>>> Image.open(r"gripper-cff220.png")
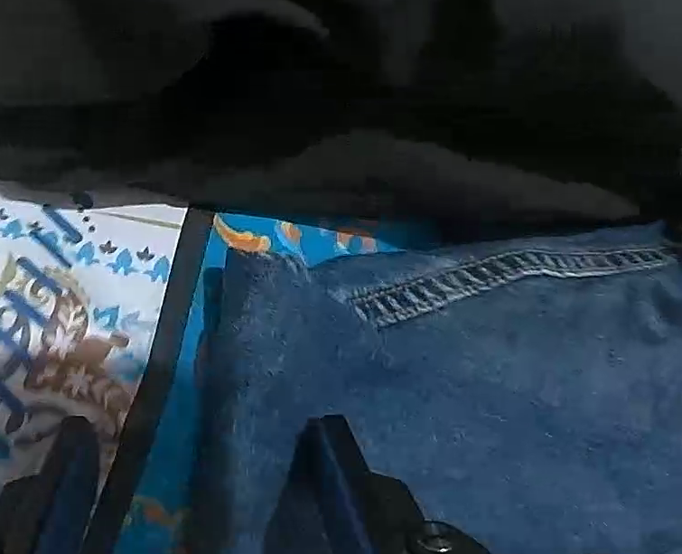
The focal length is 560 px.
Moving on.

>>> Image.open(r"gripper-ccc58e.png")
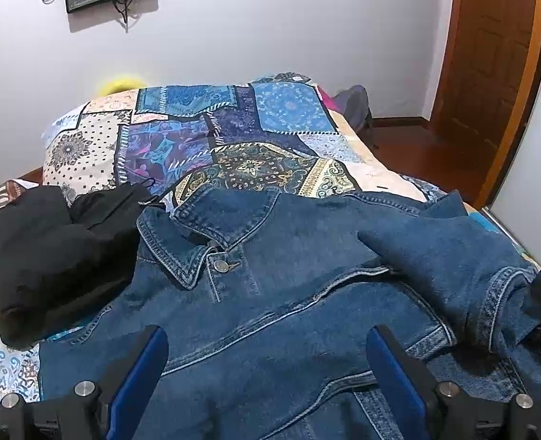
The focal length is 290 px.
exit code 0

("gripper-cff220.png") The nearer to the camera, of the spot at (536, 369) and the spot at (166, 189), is the spot at (166, 189).
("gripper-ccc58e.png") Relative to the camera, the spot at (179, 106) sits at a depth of 67.3 centimeters.
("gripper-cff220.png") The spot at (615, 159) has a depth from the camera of 14.4 centimeters.
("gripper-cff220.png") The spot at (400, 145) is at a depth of 13.2 centimeters.
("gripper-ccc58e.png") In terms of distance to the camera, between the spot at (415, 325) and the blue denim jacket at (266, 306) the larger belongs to the blue denim jacket at (266, 306).
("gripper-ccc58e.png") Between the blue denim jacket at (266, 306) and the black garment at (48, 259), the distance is 25.8 centimeters.
